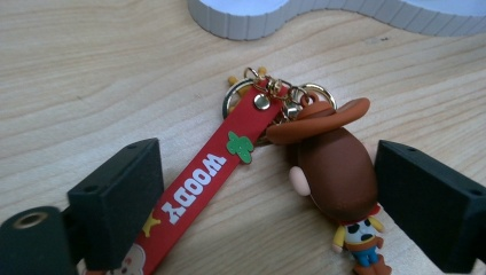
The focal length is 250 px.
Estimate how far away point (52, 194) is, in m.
0.097
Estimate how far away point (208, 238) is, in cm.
9.7
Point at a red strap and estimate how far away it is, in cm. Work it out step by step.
Position in the image: (188, 195)
Endpoints: (187, 167), (216, 190)
Span in the image = √((216 - 187)² + (190 - 167)²) = 37 px
Physical span ≈ 1.5 cm
Depth = focal length × physical span / span in the image = 250 × 1.5 / 37 = 10.1 cm
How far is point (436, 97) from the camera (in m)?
0.136
